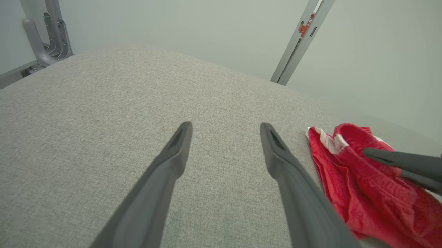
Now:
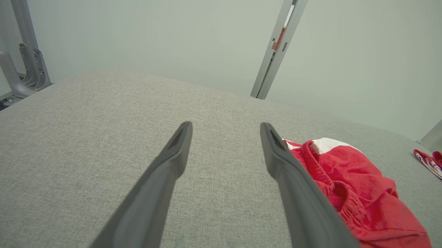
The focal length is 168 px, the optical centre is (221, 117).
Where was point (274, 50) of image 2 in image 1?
[301, 34]
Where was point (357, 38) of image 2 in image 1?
[395, 28]
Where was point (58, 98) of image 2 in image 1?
[84, 67]
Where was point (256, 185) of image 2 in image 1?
hidden
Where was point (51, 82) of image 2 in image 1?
[74, 53]
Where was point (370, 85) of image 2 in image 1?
[401, 82]
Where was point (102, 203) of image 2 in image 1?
[128, 172]
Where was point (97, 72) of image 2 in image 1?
[121, 44]
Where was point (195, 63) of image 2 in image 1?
[217, 43]
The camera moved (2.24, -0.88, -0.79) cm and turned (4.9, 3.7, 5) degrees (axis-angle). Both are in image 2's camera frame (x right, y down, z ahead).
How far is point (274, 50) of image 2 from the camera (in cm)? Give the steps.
Match in image 1: (301, 34)
Lens distortion: small
With the camera's turn undone = (301, 34) rotated by (-4.9, -3.7, -5) degrees = (279, 47)
Parallax in x = 279 - 274 = 5 px, too small to triangulate
Depth by eye ≈ 68.5 cm
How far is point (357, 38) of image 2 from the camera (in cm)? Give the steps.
Match in image 1: (395, 28)
Lens distortion: too large to triangulate
Depth by eye ≈ 64.1 cm
